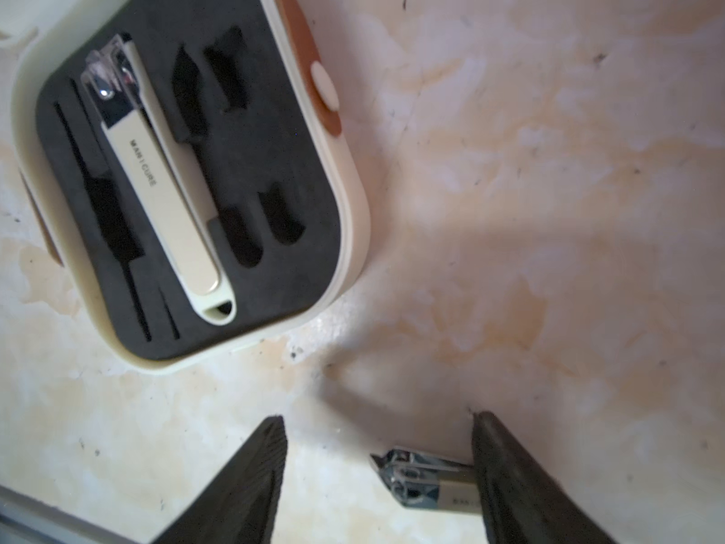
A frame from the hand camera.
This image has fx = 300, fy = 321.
Calculate the distance from the table near column 597, row 189 to the cream-handled clipper near column 160, row 189. A rough figure will do. Write numbers in words.
=> Thirteen centimetres
The small clipper near column 422, row 481 — depth? A rough figure will do. Write numbers in words.
=> Ten centimetres
is the table near column 597, row 189 closer than 3 centimetres to the camera
Answer yes or no.
=> No
Distance, the spot at pixel column 640, row 354 to the small clipper near column 422, row 481? A rough figure will do. Write numbers in words.
=> Seven centimetres
Would you say the cream-handled clipper near column 160, row 189 is behind the spot at pixel column 314, row 514, depth-wise, from the camera's view? Answer yes or no.
=> No
Find the distance between the spot at pixel column 90, row 422 and the camera. A rough figure will do. Write numbers in words.
=> Fifteen centimetres
